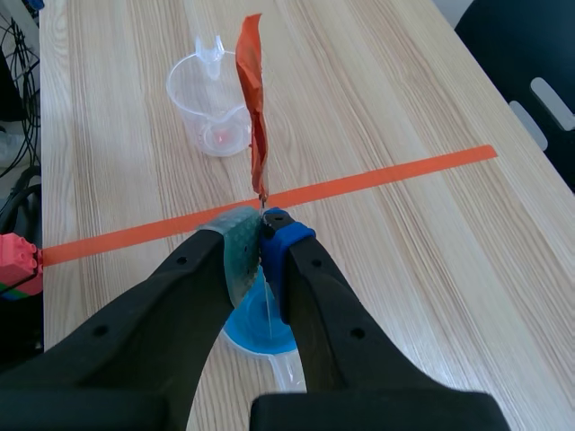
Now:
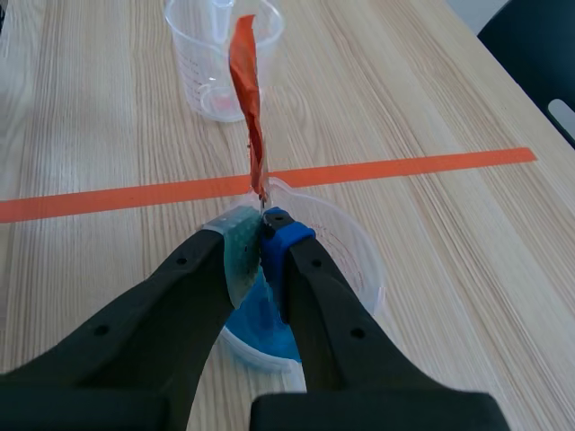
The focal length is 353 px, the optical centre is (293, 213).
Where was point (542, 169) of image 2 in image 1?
[500, 164]
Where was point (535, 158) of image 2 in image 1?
[495, 154]
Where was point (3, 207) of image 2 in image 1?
[71, 247]
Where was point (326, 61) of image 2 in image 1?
[308, 80]
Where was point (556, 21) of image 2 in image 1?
[535, 0]
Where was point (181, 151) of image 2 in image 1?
[191, 185]
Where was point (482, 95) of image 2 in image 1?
[451, 95]
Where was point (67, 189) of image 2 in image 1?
[112, 228]
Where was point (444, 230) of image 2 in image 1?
[406, 231]
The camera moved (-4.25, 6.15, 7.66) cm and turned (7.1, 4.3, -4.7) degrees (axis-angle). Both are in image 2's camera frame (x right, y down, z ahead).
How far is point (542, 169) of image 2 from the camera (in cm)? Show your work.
In image 1: (500, 164)
Lens distortion: small
Corrected for the turn = (500, 164) rotated by (-7.1, -4.3, 4.7) degrees = (466, 224)
Parallax in x = 466 - 542 = -76 px
Pixels from centre = 466 - 293 = 173 px
Depth = (focal length * move right - pixels from centre * move ahead) / parallax = (353 * (-4.25) - 173 * 7.66) / (-76) = (-1500.25 - 1325.18) / (-76) = -2825.43 / (-76) = 37.2 cm
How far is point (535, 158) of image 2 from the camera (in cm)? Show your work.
In image 1: (495, 154)
Lens distortion: small
Corrected for the turn = (495, 154) rotated by (-7.1, -4.3, 4.7) degrees = (462, 214)
Parallax in x = 462 - 535 = -73 px
Pixels from centre = 462 - 293 = 169 px
Depth = (focal length * move right - pixels from centre * move ahead) / parallax = (353 * (-4.25) - 169 * 7.66) / (-73) = (-1500.25 - 1294.54) / (-73) = -2794.79 / (-73) = 38.3 cm
